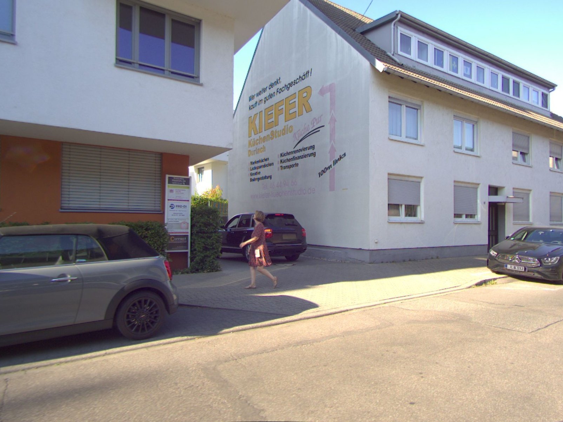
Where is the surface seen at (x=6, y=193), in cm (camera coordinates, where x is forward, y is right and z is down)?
(740, -601, -37)

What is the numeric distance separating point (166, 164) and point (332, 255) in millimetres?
6564

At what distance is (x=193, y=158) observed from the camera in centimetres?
1117

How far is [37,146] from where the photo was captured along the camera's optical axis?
25.3 ft

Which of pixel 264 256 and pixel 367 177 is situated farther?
pixel 367 177

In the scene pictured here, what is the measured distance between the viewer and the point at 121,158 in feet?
28.9

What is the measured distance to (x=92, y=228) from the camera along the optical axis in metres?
4.35

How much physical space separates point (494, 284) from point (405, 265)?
2.52m

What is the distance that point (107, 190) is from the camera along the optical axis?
8.63m

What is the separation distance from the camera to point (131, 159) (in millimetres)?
8934

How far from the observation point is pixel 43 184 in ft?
25.6

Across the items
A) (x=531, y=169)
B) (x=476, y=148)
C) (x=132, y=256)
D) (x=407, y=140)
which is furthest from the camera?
(x=531, y=169)

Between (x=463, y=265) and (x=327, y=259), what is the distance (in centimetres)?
414

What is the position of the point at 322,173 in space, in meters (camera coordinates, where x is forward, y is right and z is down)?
(13.46, 1.56, -1.38)

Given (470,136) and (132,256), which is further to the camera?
(470,136)

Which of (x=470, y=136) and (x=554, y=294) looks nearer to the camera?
(x=554, y=294)

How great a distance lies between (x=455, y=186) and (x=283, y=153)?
7.32m

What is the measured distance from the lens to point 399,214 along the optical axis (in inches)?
496

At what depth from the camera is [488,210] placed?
645 inches

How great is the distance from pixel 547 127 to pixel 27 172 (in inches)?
914

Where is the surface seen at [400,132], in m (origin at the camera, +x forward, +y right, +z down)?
(12.70, 4.29, -2.74)

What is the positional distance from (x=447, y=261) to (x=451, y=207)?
12.1 feet

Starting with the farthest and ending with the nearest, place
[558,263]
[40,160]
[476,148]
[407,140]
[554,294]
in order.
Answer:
[476,148]
[407,140]
[558,263]
[40,160]
[554,294]
